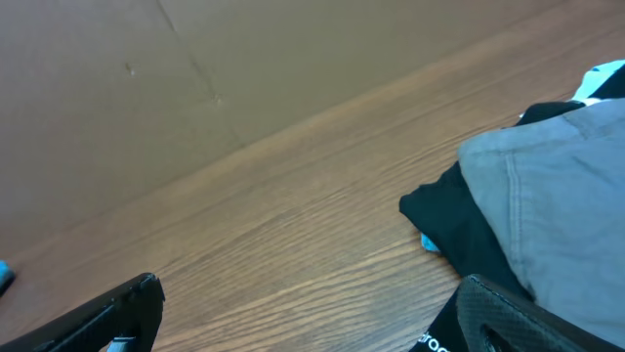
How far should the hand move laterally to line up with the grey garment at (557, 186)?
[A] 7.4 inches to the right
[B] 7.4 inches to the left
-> [A]
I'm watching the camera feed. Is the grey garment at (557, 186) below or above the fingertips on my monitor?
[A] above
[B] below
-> [A]
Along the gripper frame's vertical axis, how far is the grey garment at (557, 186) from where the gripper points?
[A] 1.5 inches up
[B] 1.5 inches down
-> [B]
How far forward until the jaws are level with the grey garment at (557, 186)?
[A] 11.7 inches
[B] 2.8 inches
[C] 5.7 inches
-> [C]
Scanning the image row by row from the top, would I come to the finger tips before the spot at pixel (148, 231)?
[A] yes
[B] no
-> [B]
